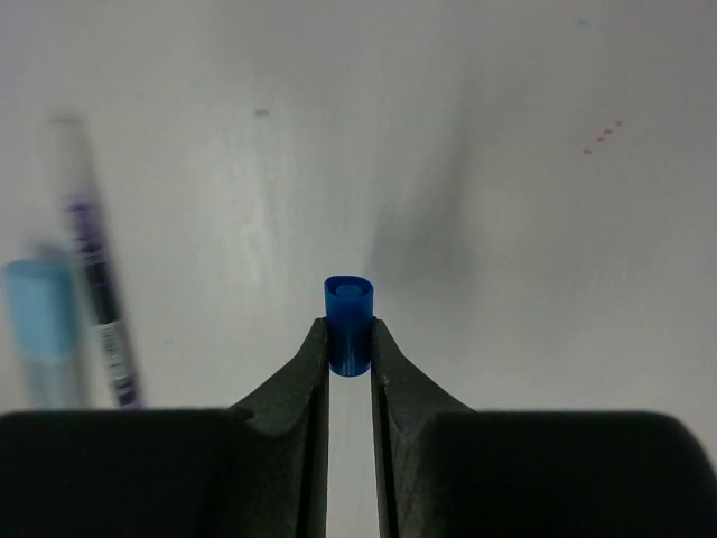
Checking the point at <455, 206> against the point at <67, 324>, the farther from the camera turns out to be the point at <67, 324>.
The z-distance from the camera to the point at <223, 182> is 18 cm.
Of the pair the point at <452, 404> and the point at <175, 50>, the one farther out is the point at <175, 50>.
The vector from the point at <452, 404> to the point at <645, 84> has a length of 13 cm.
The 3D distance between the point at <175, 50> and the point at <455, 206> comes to 12 cm.
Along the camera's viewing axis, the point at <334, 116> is 16 cm out.
